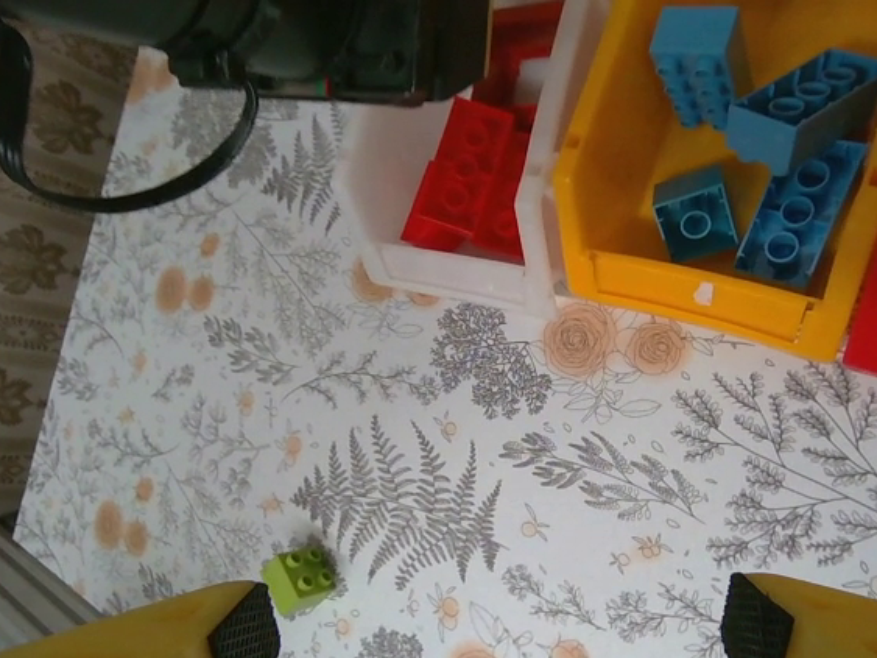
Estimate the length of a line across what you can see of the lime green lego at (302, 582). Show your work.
True size ≈ 3.6 cm
Endpoints: (288, 554), (313, 605)
Size in pixels = √((313 - 288)² + (605 - 554)²) = 57 px
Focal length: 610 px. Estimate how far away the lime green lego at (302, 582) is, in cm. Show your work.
Distance from the camera = focal length · true size / size in pixels = 610 · 3.6 / 57 = 38.5 cm
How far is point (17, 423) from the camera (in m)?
0.61
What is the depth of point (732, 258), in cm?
28.4
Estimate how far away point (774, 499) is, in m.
0.27
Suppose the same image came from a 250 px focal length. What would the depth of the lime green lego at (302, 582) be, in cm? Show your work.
Distance from the camera = focal length · true size / size in pixels = 250 · 3.6 / 57 = 15.8 cm
